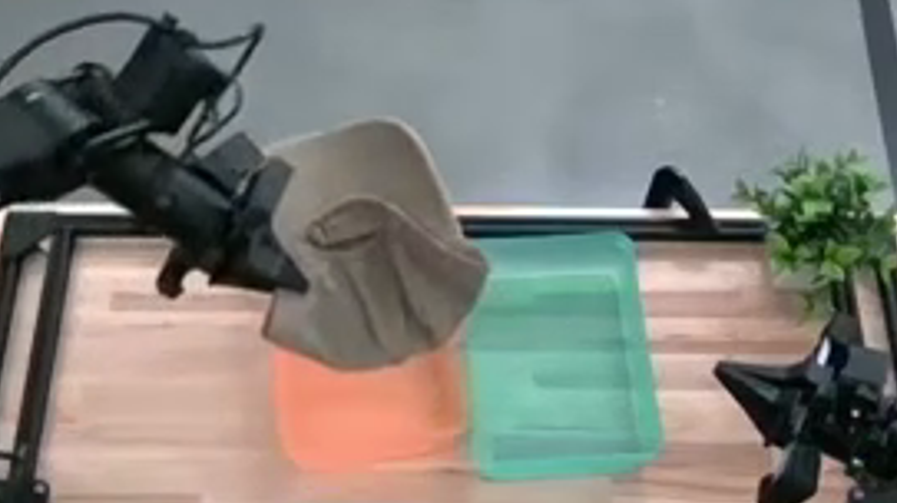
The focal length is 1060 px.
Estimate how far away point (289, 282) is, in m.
0.871
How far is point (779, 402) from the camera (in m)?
0.878
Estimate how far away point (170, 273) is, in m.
0.879
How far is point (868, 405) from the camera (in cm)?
81.5
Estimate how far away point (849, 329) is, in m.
0.911
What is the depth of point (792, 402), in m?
0.869
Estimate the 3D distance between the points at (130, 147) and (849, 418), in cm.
58.1
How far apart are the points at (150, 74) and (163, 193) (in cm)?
8.8
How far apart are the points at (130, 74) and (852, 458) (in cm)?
64.6
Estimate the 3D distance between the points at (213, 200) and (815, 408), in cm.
52.0
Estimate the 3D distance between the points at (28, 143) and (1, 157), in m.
0.020
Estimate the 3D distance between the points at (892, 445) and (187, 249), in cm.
59.2
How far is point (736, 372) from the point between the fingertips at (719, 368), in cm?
1.5
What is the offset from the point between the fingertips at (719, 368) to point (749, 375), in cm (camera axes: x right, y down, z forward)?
2.4, 0.6, -0.7
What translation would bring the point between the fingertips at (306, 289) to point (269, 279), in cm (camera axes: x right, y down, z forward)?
-2.7, -0.5, -2.7
